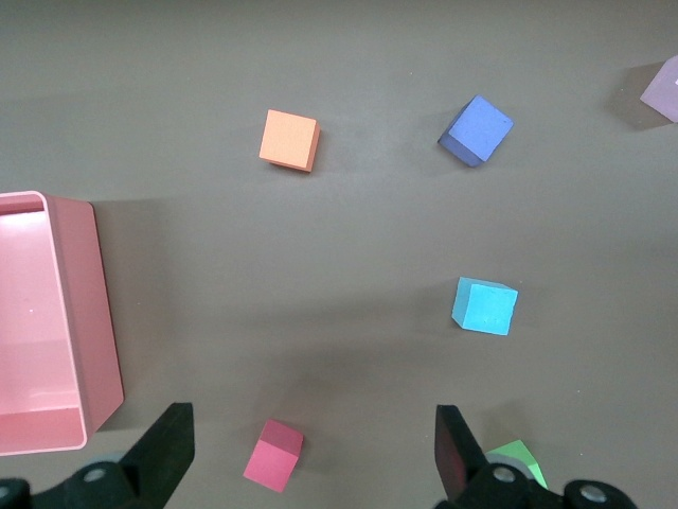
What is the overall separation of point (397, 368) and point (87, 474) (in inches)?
20.53

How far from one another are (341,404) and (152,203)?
394 mm

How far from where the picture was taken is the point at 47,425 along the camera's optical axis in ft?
1.831

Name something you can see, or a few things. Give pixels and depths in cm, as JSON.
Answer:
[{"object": "red cube", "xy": [273, 455], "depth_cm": 54.3}]

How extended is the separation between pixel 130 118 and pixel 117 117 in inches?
0.76

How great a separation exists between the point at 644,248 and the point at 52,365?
861 mm

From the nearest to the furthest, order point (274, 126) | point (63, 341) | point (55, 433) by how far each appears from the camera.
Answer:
point (274, 126), point (55, 433), point (63, 341)

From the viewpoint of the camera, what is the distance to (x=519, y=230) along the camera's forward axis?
1.860 feet

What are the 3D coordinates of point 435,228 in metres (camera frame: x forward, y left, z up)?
(0.569, -0.130, 0.042)

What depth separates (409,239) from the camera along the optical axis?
571 mm

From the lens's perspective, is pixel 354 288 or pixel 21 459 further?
pixel 21 459

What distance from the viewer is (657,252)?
0.566m

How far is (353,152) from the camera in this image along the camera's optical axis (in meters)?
0.559

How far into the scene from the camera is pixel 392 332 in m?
0.586

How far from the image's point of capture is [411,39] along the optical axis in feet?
1.777

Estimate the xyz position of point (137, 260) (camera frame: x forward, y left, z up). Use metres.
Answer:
(0.580, 0.291, -0.002)

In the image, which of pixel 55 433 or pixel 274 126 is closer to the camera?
pixel 274 126

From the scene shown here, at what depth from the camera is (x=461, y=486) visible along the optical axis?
0.383ft
